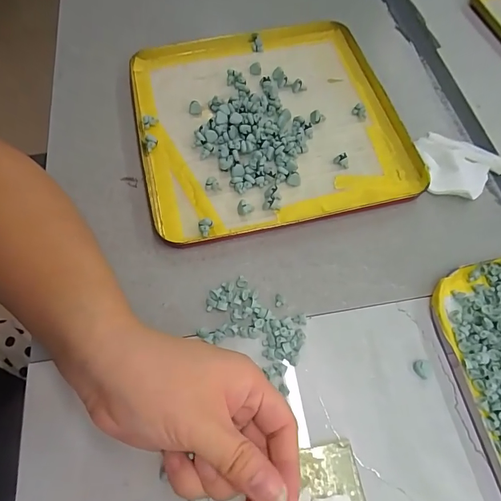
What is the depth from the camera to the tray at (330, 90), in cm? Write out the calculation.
Edge pixels: (142, 173), (404, 126)
Real size across the line of sight ≈ 25.9 cm
Size in the image = √((404 - 142)² + (173 - 126)²) = 266 px
Focal length ≈ 390 px
Depth = focal length × real size / size in the image = 390 × 25.9 / 266 = 38.0 cm
